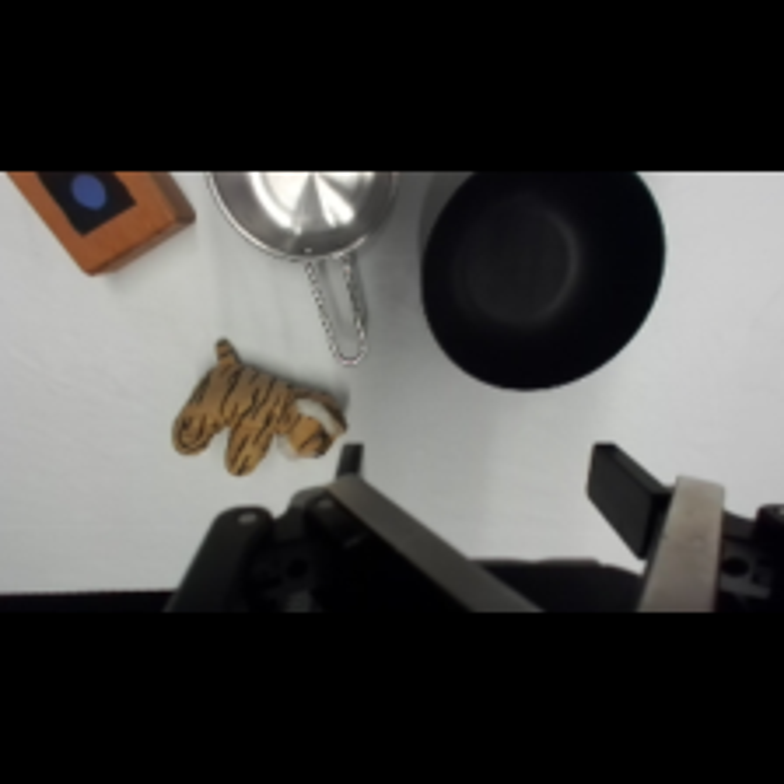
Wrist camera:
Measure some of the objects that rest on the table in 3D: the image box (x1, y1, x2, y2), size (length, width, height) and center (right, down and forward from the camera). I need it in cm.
tiger plush toy: [175, 340, 346, 476]; [12.6, 8.1, 6.6]; [-10.9, 2.2, 37.4] cm
black bowl: [424, 172, 665, 388]; [16.9, 16.3, 6.3]; [11.1, -8.9, 34.1] cm

